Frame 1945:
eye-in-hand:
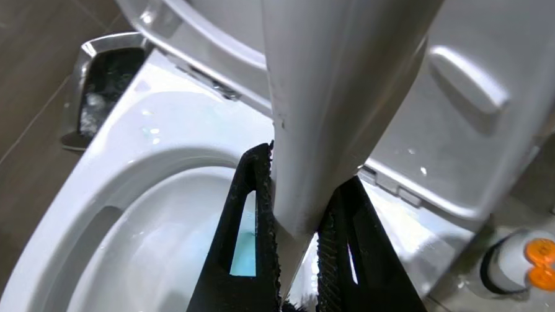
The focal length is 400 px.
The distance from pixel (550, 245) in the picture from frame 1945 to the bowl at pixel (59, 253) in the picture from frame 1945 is 56 cm.
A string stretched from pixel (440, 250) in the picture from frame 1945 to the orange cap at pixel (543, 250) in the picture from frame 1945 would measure 19 cm.
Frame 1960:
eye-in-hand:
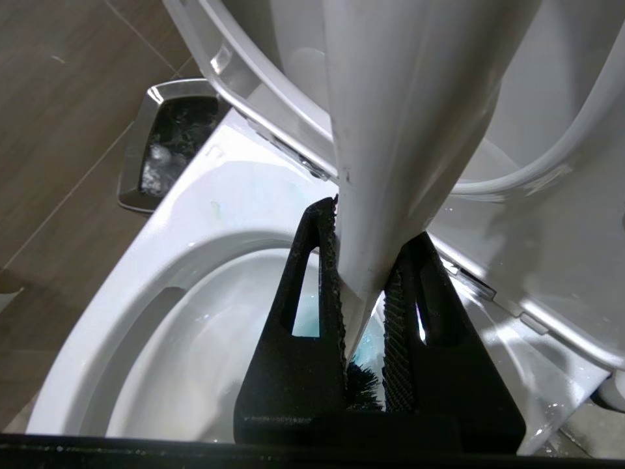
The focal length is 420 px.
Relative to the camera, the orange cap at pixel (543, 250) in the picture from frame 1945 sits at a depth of 44 cm.
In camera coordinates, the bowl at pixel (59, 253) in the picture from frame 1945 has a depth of 45 cm.
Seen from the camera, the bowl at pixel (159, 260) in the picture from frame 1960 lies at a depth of 43 cm.
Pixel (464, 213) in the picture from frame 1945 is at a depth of 30 cm.
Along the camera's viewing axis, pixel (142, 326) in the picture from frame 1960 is 46 cm out.
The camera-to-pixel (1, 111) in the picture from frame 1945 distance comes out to 68 cm.
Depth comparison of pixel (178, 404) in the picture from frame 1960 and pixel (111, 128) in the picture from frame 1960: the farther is pixel (111, 128) in the picture from frame 1960.
